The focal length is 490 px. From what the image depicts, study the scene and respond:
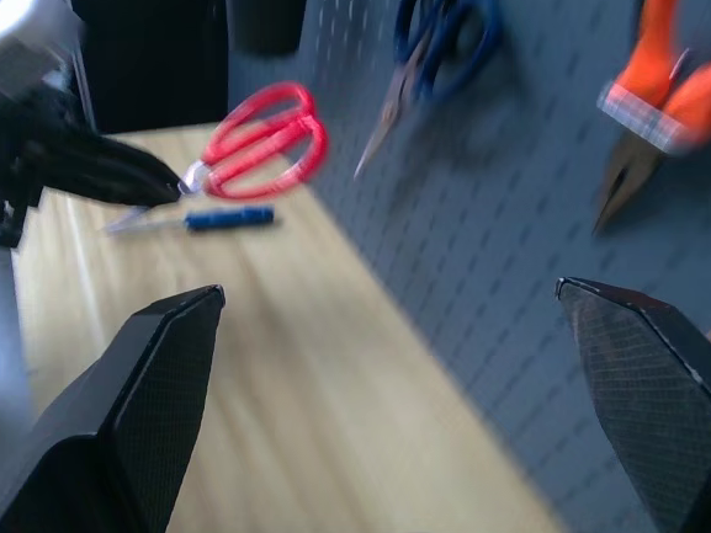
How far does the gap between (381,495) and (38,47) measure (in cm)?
31.5

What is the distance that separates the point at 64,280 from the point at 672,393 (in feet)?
1.494

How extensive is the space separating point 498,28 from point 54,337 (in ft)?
1.245

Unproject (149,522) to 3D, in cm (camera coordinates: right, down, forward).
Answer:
(-2.9, 3.6, 6.9)

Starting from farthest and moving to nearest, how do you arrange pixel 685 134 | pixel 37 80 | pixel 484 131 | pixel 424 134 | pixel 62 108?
pixel 424 134
pixel 484 131
pixel 62 108
pixel 37 80
pixel 685 134

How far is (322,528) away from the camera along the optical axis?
307mm

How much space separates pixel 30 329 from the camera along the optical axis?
1.234ft

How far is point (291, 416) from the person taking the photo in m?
0.354

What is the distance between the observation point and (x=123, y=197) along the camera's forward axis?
0.287m

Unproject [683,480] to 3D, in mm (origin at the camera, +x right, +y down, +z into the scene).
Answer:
(46, 30, 69)

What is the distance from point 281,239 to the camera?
485 mm

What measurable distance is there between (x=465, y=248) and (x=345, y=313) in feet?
0.435

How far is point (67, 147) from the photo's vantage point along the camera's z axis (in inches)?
10.02

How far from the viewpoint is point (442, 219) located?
1.168 ft

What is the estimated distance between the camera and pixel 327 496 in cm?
32.0

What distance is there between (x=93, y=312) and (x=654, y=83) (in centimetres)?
40.6

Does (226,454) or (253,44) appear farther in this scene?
(253,44)

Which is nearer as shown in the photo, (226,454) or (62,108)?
(62,108)

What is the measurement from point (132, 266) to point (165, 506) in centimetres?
40.2

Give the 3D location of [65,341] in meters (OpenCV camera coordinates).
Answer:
(-0.225, 0.058, 0.372)

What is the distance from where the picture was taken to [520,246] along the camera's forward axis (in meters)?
0.299

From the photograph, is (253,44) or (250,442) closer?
(250,442)

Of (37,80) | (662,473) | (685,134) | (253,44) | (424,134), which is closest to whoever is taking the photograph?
(662,473)
